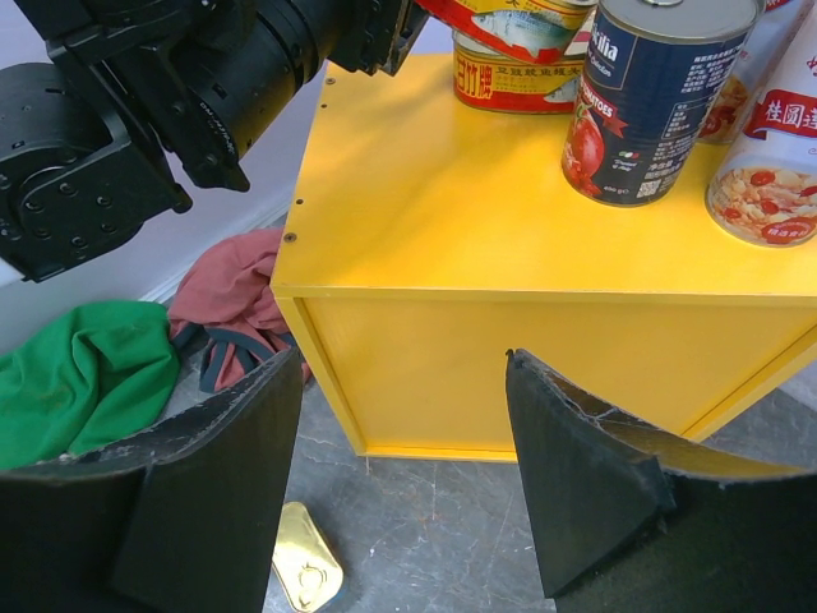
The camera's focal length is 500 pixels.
Please report the left/right offset of the dark can at [661, 56] from the gripper.
[A] right: 120 mm [B] left: 120 mm
Answer:
A
Please report the left/right offset of the tin at [529, 31] from the gripper.
[A] left: 73 mm [B] right: 73 mm
Answer:
B
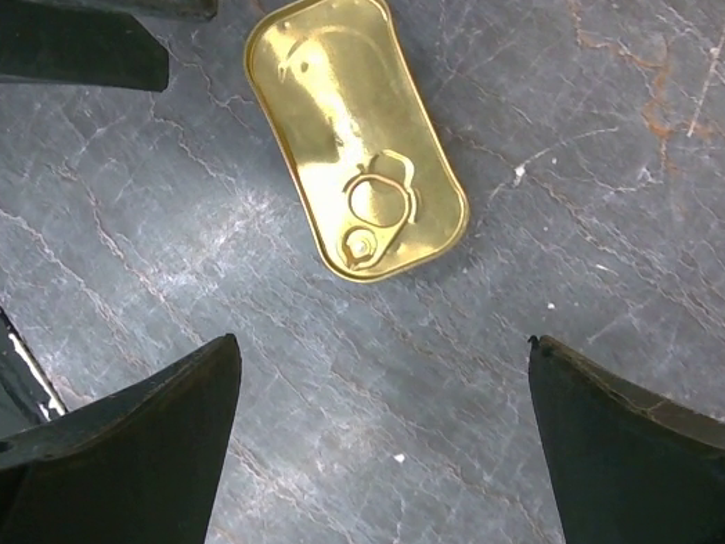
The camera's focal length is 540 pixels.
Please report the left/right offset of the oval gold tin at [328, 75] from the gripper. Give it in mm.
Answer:
Left: 19 mm
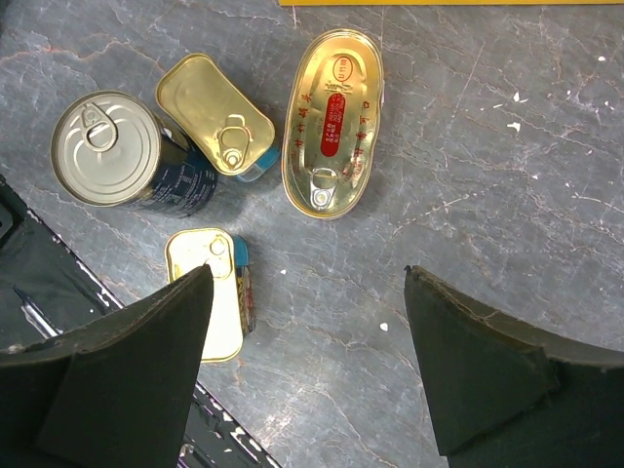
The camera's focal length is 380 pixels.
Please report the left/right offset of the oval gold tin at [334, 107] from the gripper.
[A] right: 20 mm [B] left: 20 mm
Answer:
A
